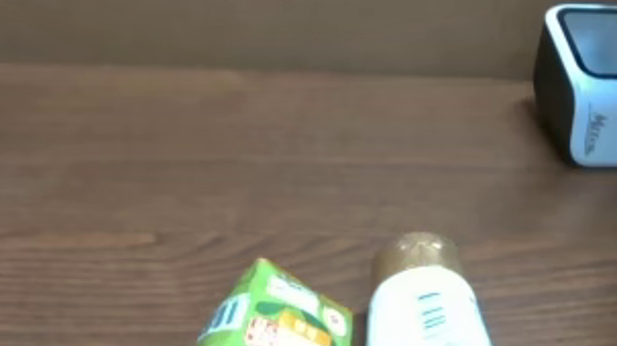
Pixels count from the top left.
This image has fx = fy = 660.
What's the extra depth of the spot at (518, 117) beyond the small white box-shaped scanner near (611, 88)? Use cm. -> 9.3 centimeters.
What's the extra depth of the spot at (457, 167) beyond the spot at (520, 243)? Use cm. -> 7.7 centimeters.
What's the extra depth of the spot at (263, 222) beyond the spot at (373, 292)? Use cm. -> 10.5 centimeters.
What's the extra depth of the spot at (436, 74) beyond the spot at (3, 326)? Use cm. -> 28.7 centimeters.
